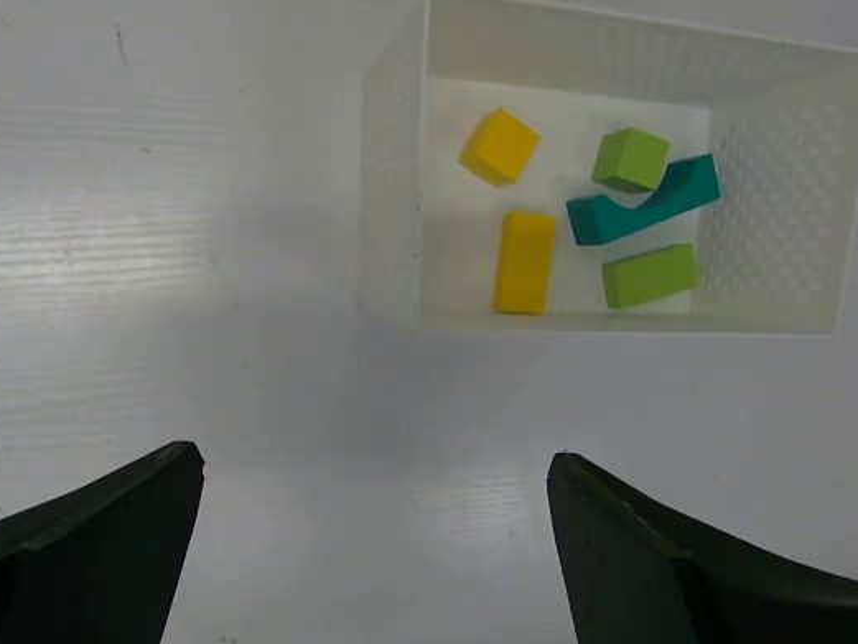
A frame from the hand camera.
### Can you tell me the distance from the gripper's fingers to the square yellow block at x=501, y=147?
215 mm

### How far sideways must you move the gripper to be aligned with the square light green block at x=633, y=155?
right 124 mm

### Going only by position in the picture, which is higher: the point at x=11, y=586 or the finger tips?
the finger tips

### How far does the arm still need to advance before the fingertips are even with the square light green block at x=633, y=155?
216 mm

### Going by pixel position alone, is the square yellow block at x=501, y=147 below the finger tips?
no

